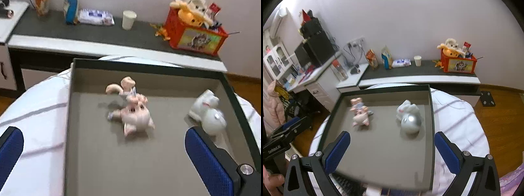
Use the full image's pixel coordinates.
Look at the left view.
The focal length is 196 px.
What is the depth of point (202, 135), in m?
0.093
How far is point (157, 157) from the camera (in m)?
0.253
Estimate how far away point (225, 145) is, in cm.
27.5
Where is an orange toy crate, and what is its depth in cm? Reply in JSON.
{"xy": [194, 35], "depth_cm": 95.6}
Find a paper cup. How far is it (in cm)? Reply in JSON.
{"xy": [128, 19], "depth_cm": 102.7}
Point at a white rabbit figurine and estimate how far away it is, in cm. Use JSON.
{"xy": [204, 104], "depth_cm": 28.1}
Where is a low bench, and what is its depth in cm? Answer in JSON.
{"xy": [107, 41], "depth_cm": 96.0}
